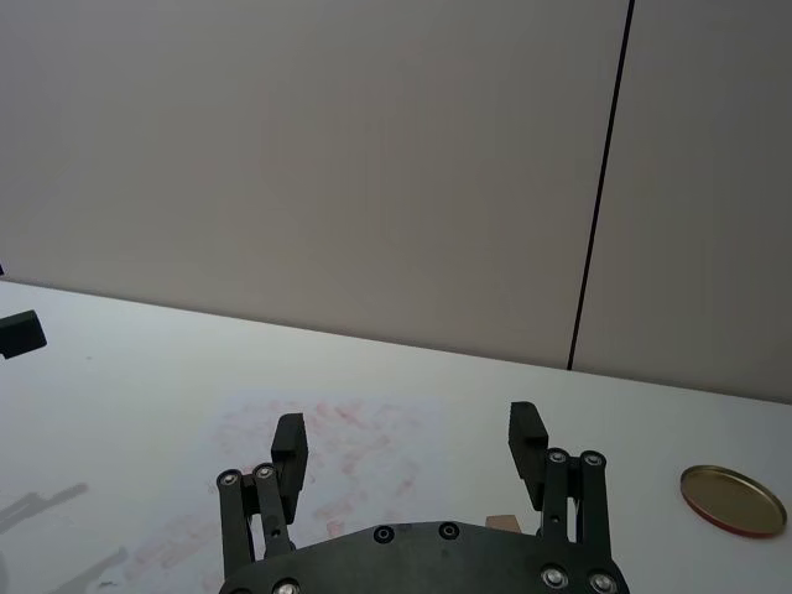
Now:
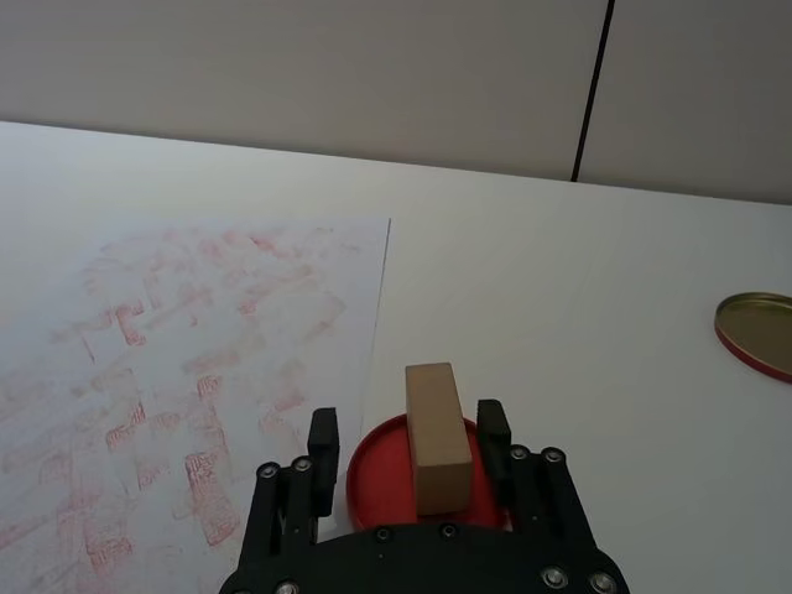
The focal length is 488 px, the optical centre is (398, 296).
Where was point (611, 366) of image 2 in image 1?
[613, 520]
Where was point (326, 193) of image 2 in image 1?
[385, 375]
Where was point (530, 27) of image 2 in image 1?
[533, 264]
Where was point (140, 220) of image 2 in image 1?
[248, 393]
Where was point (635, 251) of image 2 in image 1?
[620, 430]
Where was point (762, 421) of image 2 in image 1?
[720, 562]
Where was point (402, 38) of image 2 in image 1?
[442, 264]
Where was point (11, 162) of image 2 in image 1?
[131, 336]
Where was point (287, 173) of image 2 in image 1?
[352, 356]
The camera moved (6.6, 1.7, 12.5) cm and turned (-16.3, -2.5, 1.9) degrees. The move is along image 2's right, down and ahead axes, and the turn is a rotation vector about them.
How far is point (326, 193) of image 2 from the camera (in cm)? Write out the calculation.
In image 1: (385, 375)
Lens distortion: small
Corrected for the turn = (385, 375) rotated by (16.3, 2.5, -1.9) degrees = (407, 235)
Shift in x = 407 - 326 = 81 px
Pixels from centre = 407 - 398 = 9 px
Depth = (focal length * move right - pixels from centre * move ahead) / shift = (488 * 6.6 - 9 * 12.5) / 81 = (3220.8 - 112.5) / 81 = 3108.3 / 81 = 38.4 cm
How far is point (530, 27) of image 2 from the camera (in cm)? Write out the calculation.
In image 1: (533, 264)
Lens distortion: small
Corrected for the turn = (533, 264) rotated by (16.3, 2.5, -1.9) degrees = (562, 111)
Shift in y = 111 - 27 = 84 px
Pixels from centre = 111 - 296 = -185 px
Depth = (focal length * move down - pixels from centre * move ahead) / shift = (488 * 1.7 - (-185) * 12.5) / 84 = (829.6 - (-2312.5)) / 84 = 3142.1 / 84 = 37.4 cm
